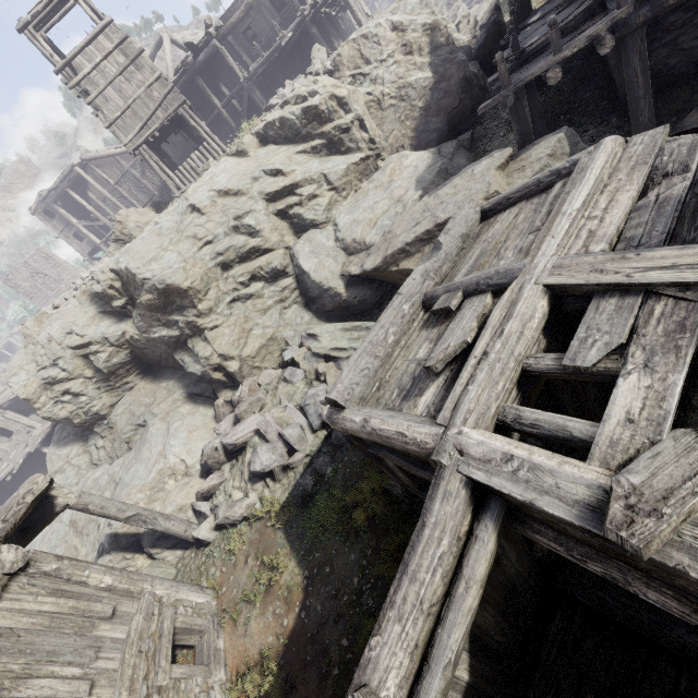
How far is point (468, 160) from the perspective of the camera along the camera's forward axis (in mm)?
13570

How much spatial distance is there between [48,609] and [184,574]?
443cm

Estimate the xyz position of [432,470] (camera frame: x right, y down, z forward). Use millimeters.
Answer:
(963, 1403, 4027)

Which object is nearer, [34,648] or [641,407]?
[641,407]

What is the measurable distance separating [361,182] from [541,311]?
12626 mm

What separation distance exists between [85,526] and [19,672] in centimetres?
969

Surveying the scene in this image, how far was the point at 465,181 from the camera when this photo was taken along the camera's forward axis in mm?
9070

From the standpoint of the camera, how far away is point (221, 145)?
17.9m

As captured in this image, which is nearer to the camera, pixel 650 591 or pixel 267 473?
pixel 650 591

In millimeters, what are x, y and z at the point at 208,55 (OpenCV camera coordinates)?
(-8169, -17133, 20344)

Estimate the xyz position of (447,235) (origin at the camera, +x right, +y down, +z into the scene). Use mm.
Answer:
(1687, -1948, 5965)

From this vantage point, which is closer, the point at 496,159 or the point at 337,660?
the point at 337,660

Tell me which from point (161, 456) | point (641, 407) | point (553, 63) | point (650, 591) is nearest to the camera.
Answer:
point (650, 591)

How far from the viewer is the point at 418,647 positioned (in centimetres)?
267

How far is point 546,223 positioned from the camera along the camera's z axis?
13.9 ft

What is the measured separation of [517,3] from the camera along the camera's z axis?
12.2m

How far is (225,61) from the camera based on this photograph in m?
20.6

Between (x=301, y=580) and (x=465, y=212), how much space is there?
7848 mm

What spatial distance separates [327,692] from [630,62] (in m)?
13.5

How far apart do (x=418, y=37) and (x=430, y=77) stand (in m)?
1.47

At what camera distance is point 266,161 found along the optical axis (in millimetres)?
13000

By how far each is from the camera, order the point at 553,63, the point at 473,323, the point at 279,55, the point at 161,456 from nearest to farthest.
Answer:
1. the point at 473,323
2. the point at 553,63
3. the point at 161,456
4. the point at 279,55

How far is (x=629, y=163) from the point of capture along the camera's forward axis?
4.20 m
